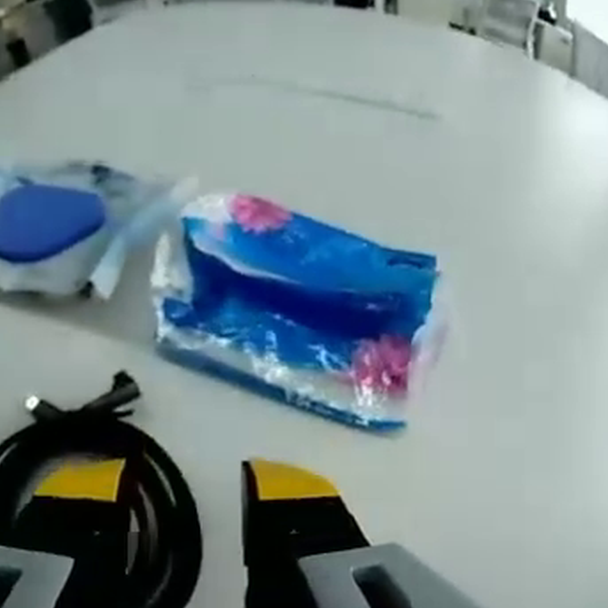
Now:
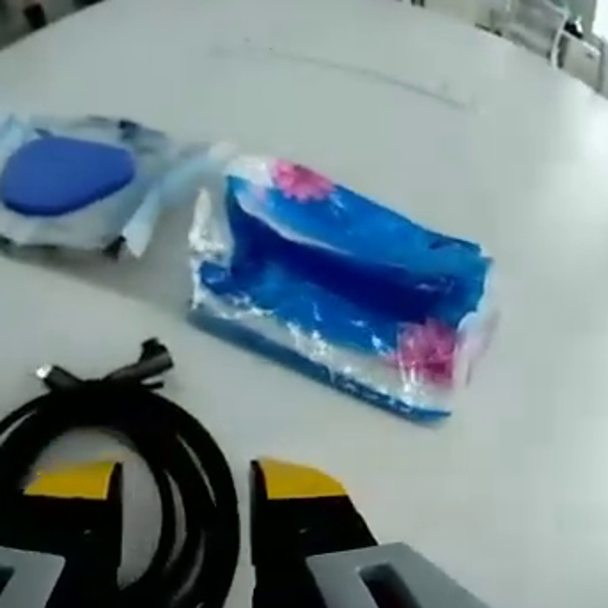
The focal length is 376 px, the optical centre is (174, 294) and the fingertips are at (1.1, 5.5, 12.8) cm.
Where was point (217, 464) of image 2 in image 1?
[180, 485]
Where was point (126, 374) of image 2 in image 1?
[101, 404]
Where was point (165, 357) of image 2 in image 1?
[133, 387]
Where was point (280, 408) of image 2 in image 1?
[240, 428]
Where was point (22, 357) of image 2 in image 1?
[11, 392]
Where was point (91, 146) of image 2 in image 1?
[67, 192]
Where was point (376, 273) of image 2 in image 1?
[326, 299]
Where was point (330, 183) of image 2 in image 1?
[287, 212]
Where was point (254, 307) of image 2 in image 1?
[214, 337]
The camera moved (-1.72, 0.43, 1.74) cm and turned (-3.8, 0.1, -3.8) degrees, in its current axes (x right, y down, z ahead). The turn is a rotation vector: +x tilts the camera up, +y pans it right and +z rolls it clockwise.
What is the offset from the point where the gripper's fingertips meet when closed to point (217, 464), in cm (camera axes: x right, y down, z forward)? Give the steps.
In image 1: (180, 485)
Lens distortion: too large to triangulate
Depth: about 12.0 cm
Right of the camera: about 1.5 cm
Down from the camera: about 5.9 cm
From the fingertips = (right, down, depth) - fingertips = (1.5, 5.9, 12.0) - (1.1, 5.5, 12.8) = (0.4, 0.4, -0.8) cm
Between the fingers? yes
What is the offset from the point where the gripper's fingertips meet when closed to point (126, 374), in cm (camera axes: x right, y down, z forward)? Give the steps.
In image 1: (101, 404)
Lens distortion: too large to triangulate
Depth: about 14.1 cm
Right of the camera = (x - centre x) * depth / focal length = (126 - 174) * 14.1 / 376 = -1.8 cm
Down from the camera = (y - centre y) * depth / focal length = (374 - 294) * 14.1 / 376 = 3.0 cm
From the fingertips = (right, down, depth) - fingertips = (-1.8, 3.0, 14.1) - (1.1, 5.5, 12.8) = (-2.9, -2.5, 1.3) cm
Between the fingers? no
